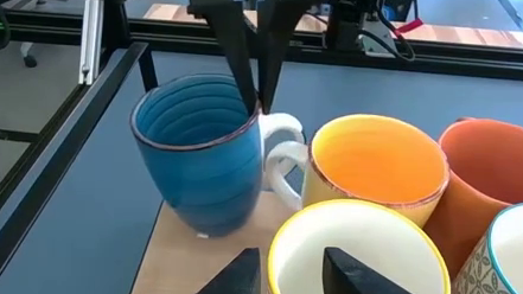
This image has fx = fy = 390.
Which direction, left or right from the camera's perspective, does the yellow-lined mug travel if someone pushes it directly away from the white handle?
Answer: Right.
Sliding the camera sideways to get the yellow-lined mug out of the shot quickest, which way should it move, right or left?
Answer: Left.
